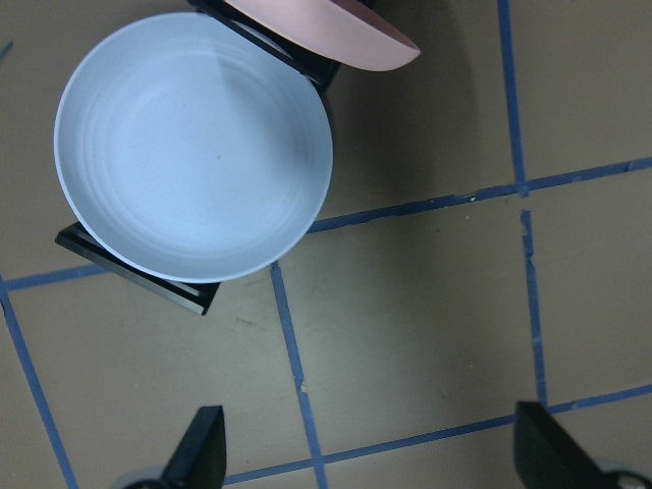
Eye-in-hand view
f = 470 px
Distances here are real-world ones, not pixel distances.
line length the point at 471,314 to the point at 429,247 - 8 centimetres.
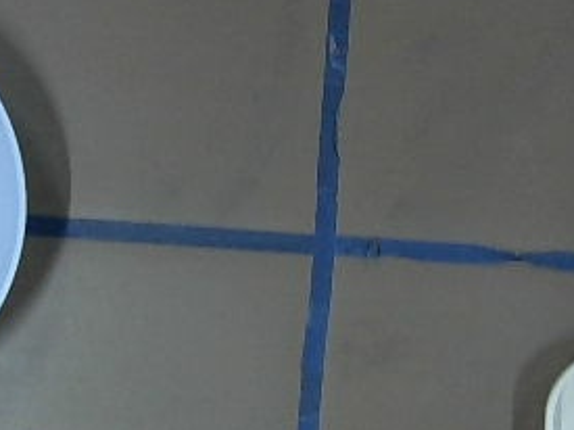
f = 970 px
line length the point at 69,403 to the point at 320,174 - 16 centimetres.
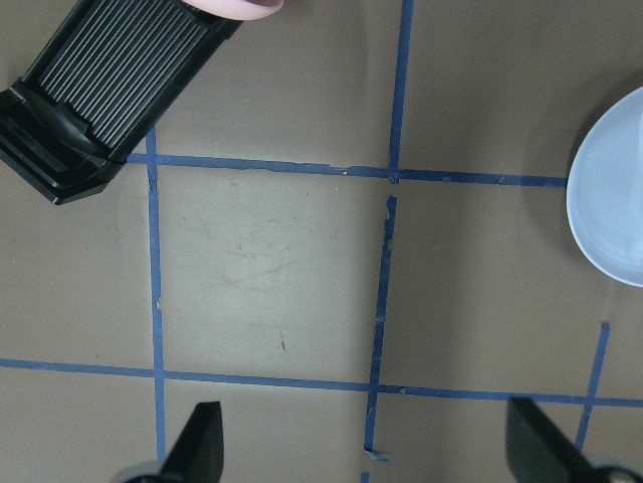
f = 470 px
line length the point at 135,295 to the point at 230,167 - 17 centimetres.
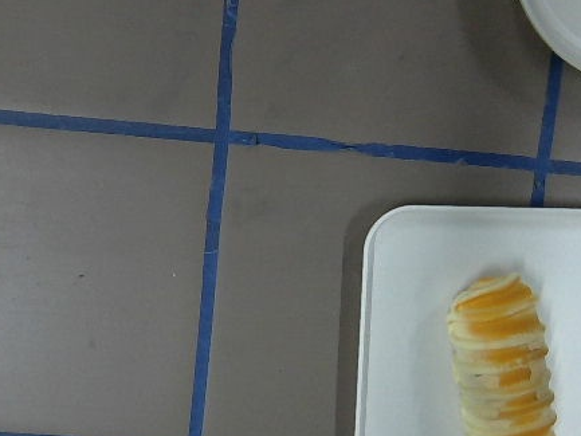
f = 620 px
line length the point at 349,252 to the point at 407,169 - 7 centimetres.
